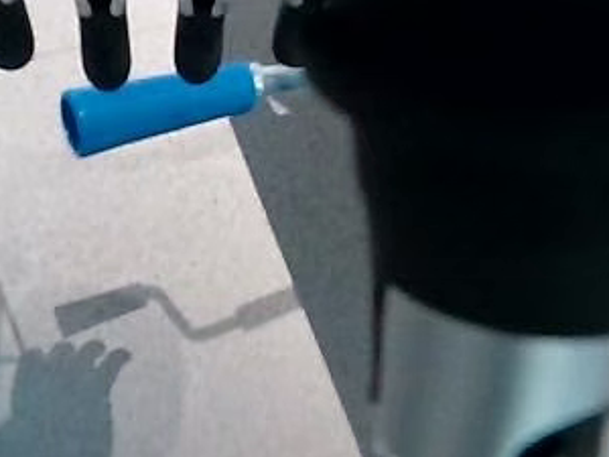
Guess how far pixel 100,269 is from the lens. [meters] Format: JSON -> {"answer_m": 0.499}
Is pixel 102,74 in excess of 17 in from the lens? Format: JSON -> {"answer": false}
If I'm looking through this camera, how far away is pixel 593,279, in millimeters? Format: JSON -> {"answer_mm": 102}
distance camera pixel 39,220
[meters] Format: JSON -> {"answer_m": 0.485}
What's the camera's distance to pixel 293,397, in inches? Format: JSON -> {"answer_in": 21.9}
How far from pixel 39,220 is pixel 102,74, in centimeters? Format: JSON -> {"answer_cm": 34.5}
